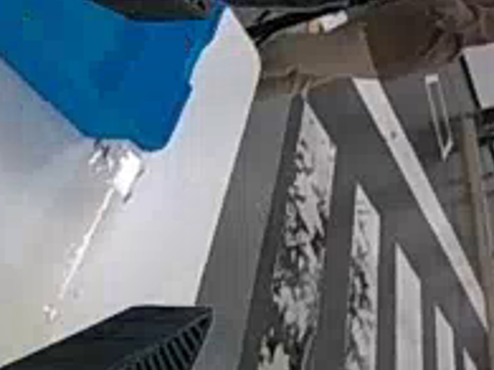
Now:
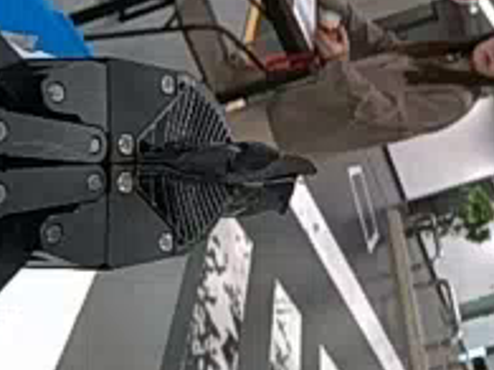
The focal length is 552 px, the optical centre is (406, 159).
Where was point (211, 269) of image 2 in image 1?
[300, 171]
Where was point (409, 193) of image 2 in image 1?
[483, 103]
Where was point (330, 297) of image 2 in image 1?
[406, 200]
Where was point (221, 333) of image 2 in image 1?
[310, 229]
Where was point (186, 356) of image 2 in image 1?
[280, 246]
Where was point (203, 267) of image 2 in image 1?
[293, 168]
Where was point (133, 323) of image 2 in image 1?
[235, 215]
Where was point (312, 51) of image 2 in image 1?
out of view
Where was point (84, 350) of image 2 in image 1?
hidden
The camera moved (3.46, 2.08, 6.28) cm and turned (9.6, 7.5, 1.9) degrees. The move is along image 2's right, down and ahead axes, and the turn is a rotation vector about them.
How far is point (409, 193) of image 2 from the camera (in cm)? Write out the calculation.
In image 1: (483, 103)
Lens distortion: small
Corrected for the turn = (483, 103) rotated by (-9.6, -7.5, -1.9) degrees = (410, 195)
Parallax in y = 195 - 193 = 2 px, too small to triangulate
Estimated depth ≈ 1084.4 cm
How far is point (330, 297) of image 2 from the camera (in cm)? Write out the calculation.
In image 1: (406, 200)
Lens distortion: small
Corrected for the turn = (406, 200) rotated by (-9.6, -7.5, -1.9) degrees = (335, 297)
Parallax in x = 335 - 330 = 5 px, too small to triangulate
Estimated depth ≈ 437.4 cm
